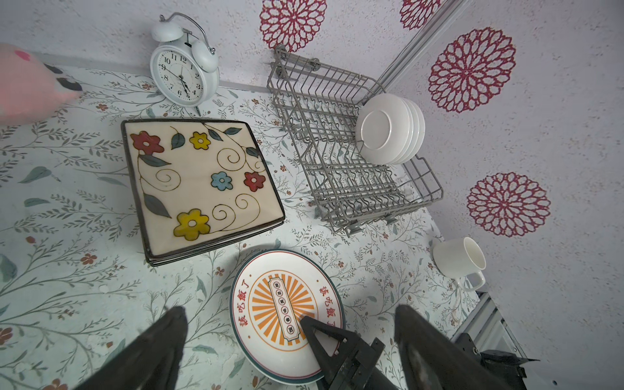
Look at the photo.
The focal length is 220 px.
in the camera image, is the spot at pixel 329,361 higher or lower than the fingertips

lower

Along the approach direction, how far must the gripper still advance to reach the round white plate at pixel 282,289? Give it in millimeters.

201 mm

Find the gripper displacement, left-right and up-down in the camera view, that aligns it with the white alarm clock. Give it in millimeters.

184 mm to the left, 112 mm up

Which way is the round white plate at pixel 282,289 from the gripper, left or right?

left

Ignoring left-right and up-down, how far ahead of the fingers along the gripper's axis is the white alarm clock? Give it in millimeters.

384 mm

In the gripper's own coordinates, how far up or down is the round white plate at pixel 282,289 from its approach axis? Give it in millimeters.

214 mm down

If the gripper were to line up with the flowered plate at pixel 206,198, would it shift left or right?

left

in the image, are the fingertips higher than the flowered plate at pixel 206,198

no

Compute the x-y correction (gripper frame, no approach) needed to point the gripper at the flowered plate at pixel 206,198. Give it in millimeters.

133 mm to the left, 74 mm down

